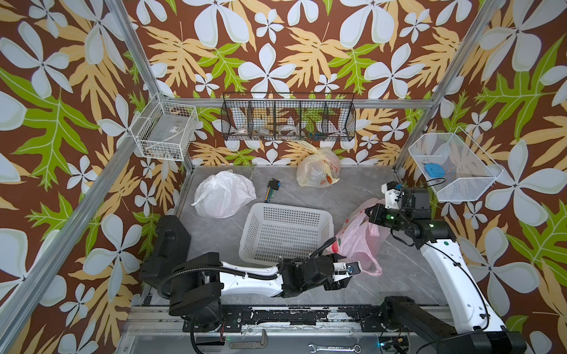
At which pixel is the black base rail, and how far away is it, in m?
(370, 317), 0.748 m
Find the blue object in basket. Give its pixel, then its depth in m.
(434, 170), 0.847 m
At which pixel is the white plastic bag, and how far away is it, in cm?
(234, 192), 96.6 cm
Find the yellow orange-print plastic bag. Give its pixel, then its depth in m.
(320, 169), 1.068 m
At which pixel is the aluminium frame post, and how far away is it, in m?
(420, 130), 1.048 m
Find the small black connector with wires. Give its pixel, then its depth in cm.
(273, 185), 112.4 cm
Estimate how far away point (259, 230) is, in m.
0.968
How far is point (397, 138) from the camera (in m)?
1.125
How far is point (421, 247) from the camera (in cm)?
52.3
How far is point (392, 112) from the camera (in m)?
1.006
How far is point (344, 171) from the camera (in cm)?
121.7
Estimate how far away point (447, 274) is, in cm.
45.0
